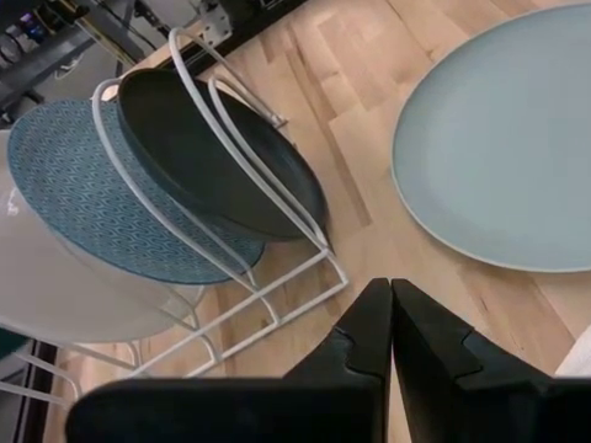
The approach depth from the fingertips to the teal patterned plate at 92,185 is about 197 mm.
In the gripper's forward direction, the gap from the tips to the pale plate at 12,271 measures 170 mm.
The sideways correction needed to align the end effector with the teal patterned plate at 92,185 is 211 mm left.
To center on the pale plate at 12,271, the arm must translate left.
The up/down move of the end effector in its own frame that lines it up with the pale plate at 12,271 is 78 mm down.
